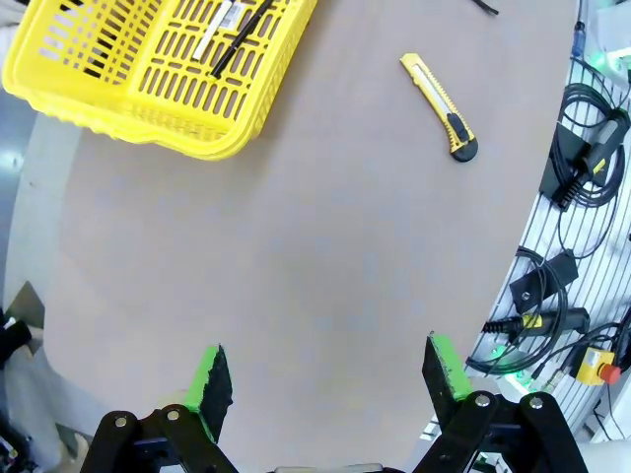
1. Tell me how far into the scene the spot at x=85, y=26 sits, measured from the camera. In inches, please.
10.5 in
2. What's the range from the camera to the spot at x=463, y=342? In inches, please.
16.8 in
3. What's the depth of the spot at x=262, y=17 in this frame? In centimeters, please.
37.1 cm
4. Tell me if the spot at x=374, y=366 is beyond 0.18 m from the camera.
yes
